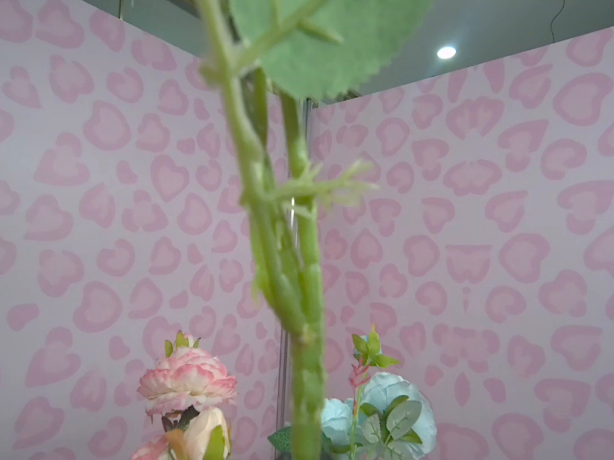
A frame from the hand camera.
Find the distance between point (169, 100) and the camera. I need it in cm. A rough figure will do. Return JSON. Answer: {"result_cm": 68}
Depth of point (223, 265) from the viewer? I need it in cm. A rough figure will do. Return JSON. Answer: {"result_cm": 75}
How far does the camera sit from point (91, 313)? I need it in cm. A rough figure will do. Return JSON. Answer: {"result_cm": 57}
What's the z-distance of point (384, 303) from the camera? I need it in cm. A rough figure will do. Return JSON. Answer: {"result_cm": 75}
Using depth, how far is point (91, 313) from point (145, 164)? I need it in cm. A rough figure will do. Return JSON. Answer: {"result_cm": 24}
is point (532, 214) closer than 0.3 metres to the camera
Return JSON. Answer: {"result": false}
